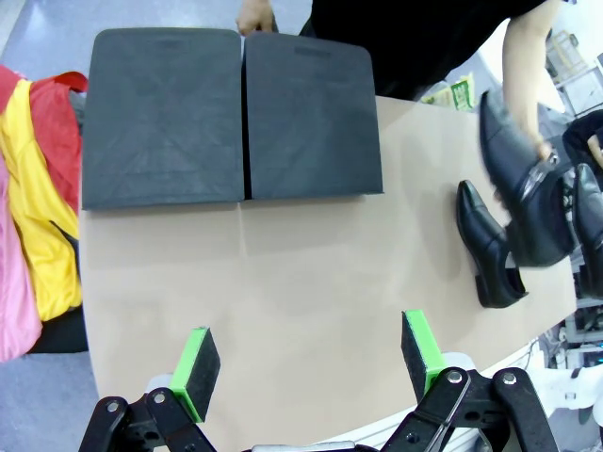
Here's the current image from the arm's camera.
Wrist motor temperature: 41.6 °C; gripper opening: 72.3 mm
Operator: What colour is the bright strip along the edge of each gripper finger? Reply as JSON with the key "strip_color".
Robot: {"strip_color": "green"}
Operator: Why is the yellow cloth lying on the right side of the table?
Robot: It's to the left of the table.
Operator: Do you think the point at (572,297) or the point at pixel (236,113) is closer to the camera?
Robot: the point at pixel (236,113)
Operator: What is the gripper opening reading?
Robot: The gripper opening reads 72.3 mm.
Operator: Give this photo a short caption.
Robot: Shoes and two boxes on a table
